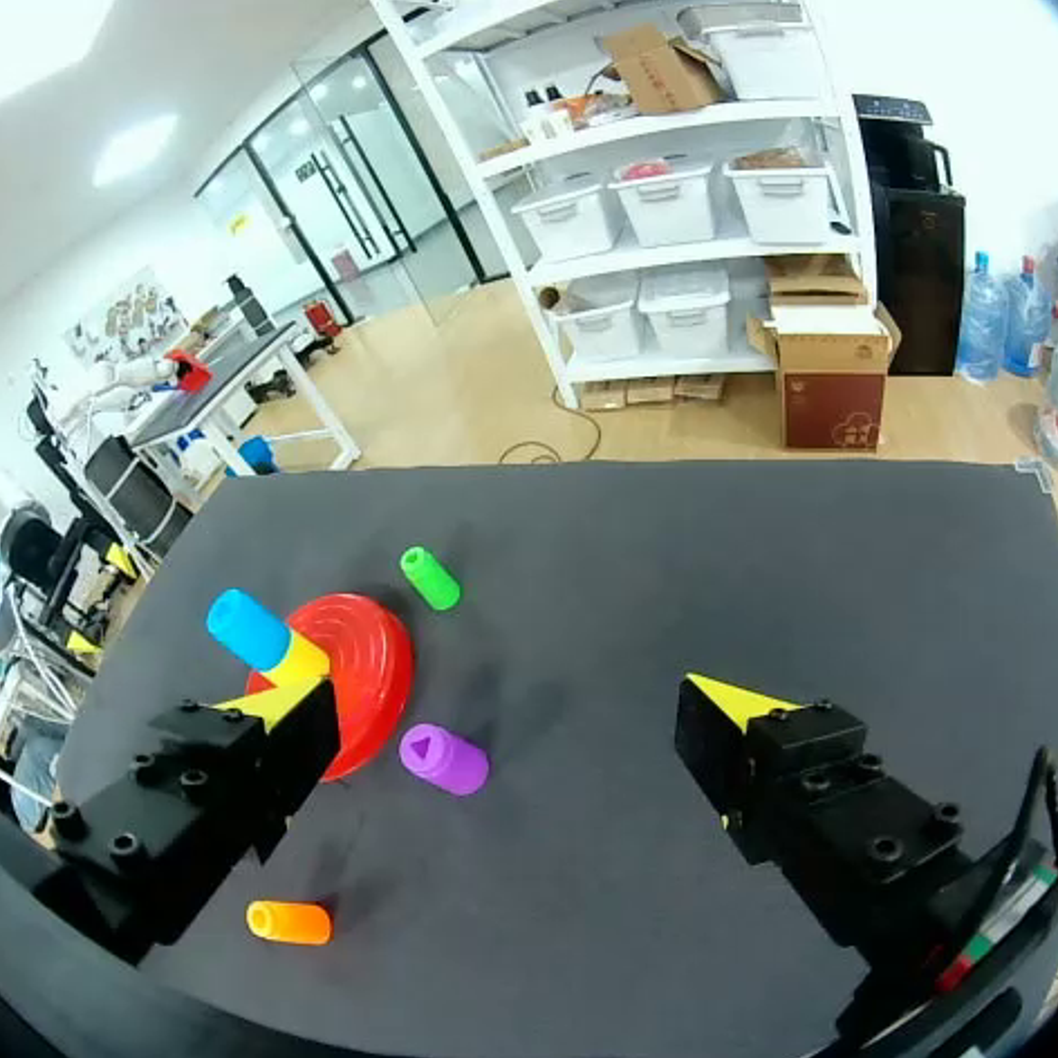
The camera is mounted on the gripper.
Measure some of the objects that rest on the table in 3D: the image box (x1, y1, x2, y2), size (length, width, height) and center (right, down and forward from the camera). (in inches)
1. purple plastic cup: [399, 724, 489, 796]; [1.3, 1.3, 2.1]; [-1.9, 5.6, 10.4] in

